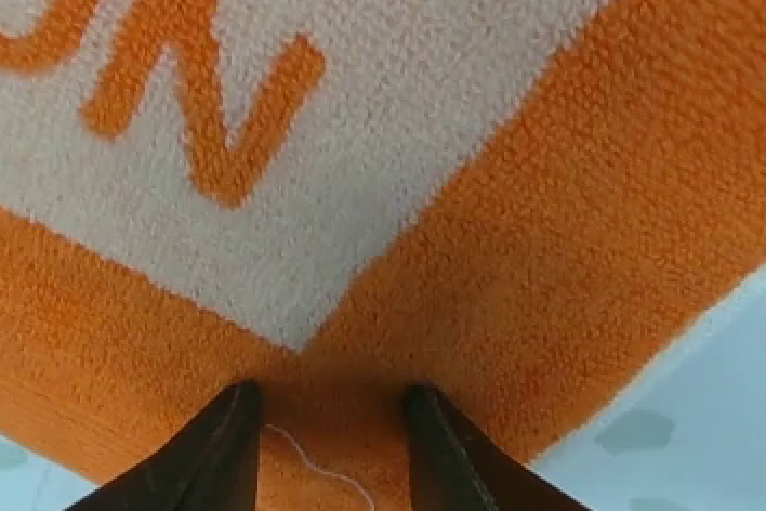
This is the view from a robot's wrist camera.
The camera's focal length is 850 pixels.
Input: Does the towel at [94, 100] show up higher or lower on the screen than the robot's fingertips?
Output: Higher.
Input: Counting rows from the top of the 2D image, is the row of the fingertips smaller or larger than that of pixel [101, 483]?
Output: Smaller.
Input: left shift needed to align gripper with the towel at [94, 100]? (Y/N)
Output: Y
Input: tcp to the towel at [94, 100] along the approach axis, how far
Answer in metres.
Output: 0.019 m.
